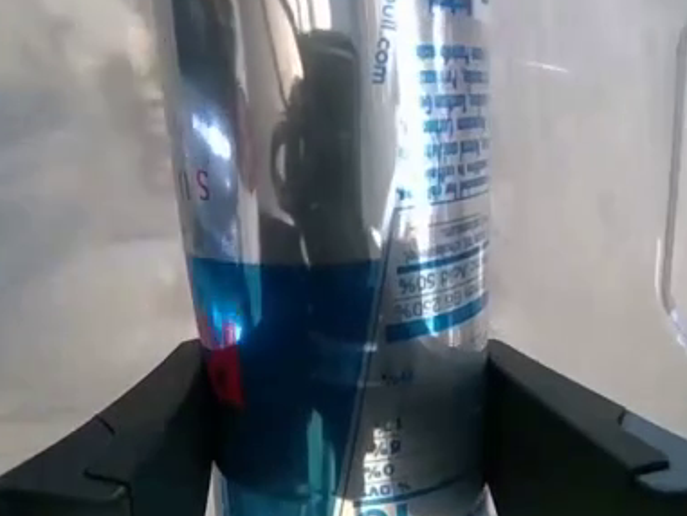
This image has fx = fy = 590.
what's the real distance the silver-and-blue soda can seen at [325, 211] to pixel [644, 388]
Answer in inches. 7.6
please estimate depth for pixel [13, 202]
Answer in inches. 6.9
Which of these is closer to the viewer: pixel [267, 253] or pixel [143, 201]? pixel [267, 253]
